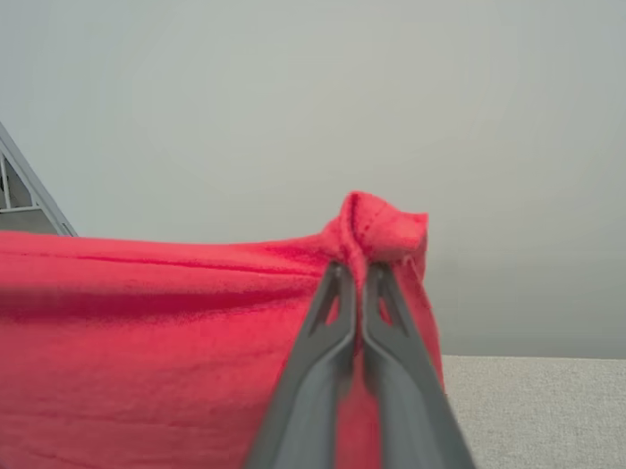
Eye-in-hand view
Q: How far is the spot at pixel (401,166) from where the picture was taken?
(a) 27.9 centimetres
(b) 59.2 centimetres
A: (b) 59.2 centimetres
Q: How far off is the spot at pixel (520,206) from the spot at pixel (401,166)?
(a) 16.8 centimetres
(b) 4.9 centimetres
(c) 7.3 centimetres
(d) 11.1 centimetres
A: (a) 16.8 centimetres
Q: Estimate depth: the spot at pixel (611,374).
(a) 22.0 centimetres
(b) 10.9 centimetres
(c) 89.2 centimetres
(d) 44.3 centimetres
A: (d) 44.3 centimetres
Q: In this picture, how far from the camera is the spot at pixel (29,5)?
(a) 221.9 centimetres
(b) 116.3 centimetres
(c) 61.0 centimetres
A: (c) 61.0 centimetres
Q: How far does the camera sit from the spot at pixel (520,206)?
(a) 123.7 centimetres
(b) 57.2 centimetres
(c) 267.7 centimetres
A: (b) 57.2 centimetres
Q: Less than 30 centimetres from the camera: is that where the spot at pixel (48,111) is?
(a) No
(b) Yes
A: (a) No
